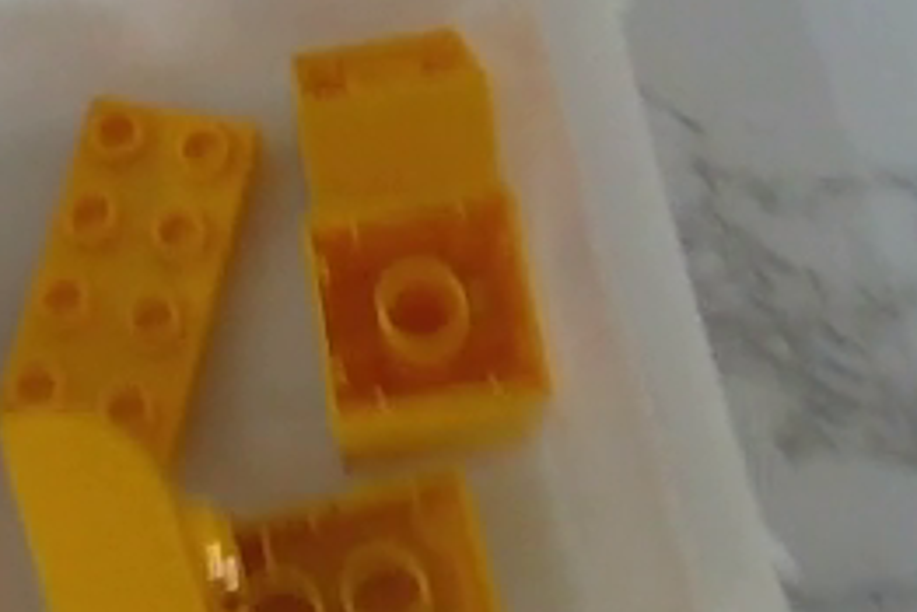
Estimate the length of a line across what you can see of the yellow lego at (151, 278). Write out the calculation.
Actual size ~ 3.1 cm
Edge pixels: (47, 249), (215, 297)
Size in the image = sqrt((215 - 47)**2 + (297 - 249)**2) = 175 px
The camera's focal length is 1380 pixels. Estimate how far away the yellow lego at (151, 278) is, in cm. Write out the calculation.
Depth = focal length * actual size / size in the image = 1380 * 3.1 / 175 = 24.4 cm
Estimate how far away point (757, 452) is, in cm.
23.2
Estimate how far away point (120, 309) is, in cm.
23.5
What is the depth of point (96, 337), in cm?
23.3
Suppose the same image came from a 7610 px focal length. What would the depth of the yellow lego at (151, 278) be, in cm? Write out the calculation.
Depth = focal length * actual size / size in the image = 7610 * 3.1 / 175 = 134.8 cm
